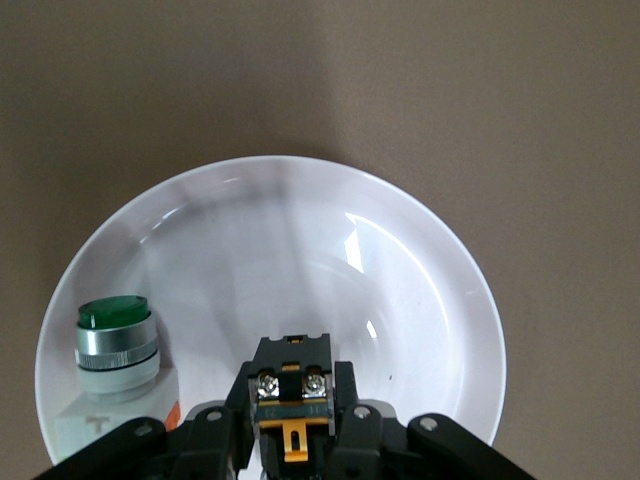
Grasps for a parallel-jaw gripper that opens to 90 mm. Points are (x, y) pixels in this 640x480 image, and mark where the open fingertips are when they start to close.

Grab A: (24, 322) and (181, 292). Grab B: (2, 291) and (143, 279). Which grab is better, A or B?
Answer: A

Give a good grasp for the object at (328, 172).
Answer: [[36, 310], [173, 295]]

